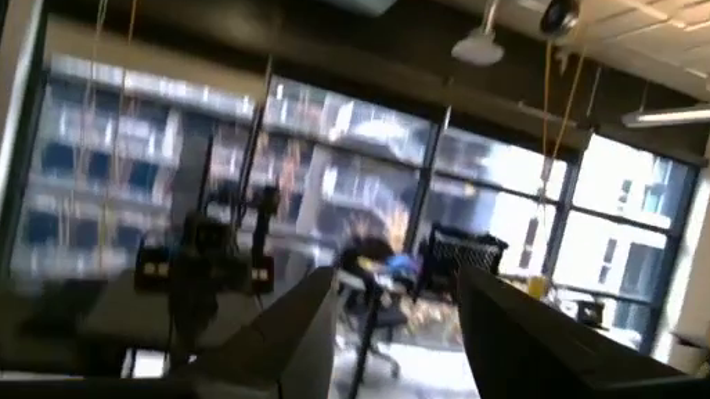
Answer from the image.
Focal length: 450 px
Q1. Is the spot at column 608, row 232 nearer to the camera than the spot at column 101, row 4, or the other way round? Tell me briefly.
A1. The spot at column 101, row 4 is in front.

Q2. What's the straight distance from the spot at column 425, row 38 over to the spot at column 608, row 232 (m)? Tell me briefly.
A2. Approximately 2.83 m.

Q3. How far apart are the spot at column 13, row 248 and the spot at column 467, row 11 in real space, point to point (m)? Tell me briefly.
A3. About 4.24 m apart.

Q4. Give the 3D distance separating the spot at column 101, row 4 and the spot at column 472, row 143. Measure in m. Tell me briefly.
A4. Around 3.30 m, point to point.

